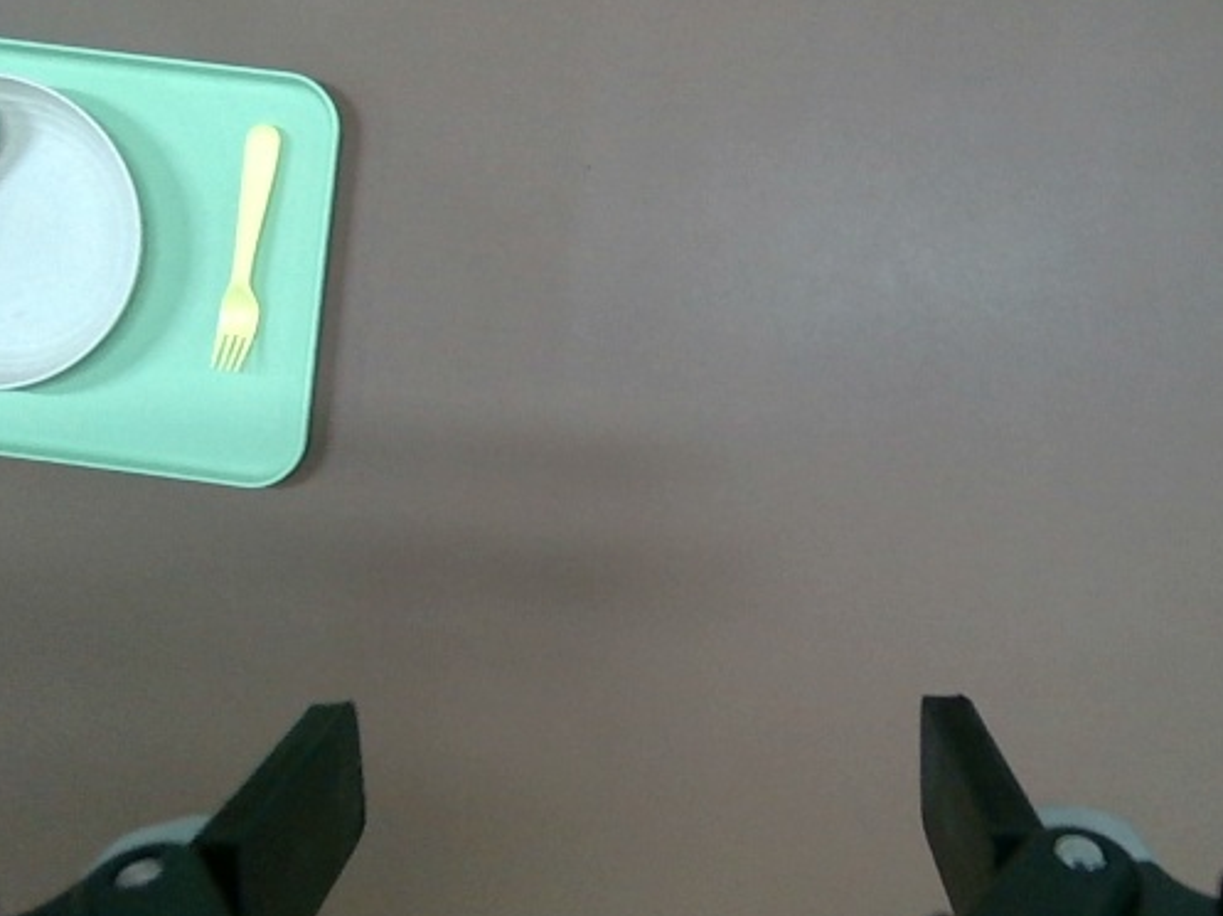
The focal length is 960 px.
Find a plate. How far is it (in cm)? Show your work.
Position in the image: (28, 262)
Endpoints: (27, 82), (27, 385)
Apparent size = 385 - 82 = 303 px
Physical size ≈ 19.3 cm
Depth = focal length × physical size / apparent size = 960 × 19.3 / 303 = 61.1 cm
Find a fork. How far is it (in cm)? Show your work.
Position in the image: (242, 311)
Endpoints: (230, 369), (269, 126)
Apparent size = √((269 - 230)² + (369 - 126)²) = 246 px
Physical size ≈ 15.8 cm
Depth = focal length × physical size / apparent size = 960 × 15.8 / 246 = 61.7 cm
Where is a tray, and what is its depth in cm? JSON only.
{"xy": [139, 409], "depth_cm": 61.6}
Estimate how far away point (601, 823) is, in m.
0.62
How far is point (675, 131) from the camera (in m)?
0.60
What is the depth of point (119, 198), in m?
0.61
